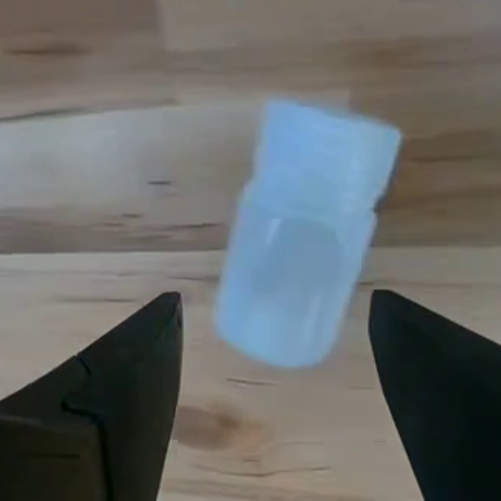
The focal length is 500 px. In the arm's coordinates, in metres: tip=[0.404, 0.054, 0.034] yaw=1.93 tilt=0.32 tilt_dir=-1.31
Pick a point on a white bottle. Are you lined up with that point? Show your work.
White bottle: pixel (302, 236)
Going straight down, the gripper lands at: (295, 288)
Offset right in the image ~ 0.001 m
Offset up in the image ~ 0.014 m
Image right, in the arm's axes = (cos(yaw), sin(yaw)) = (cos(1.93), sin(1.93)) = (-0.352, 0.936)
Image up, in the arm's axes = (-sin(yaw), cos(yaw)) = (-0.936, -0.352)
Move = offset right * image right + offset up * image up = 0.001 * (-0.352, 0.936) + 0.014 * (-0.936, -0.352) = (-0.013, -0.004) m
Target = tip + move = (0.404, 0.054) + (-0.013, -0.004) = (0.391, 0.050) m
Length of the move = sqrt((-0.013)**2 + (-0.004)**2) = 0.014 m
Lined up (within 0.02 m)? 0.014 < 0.02, so yes
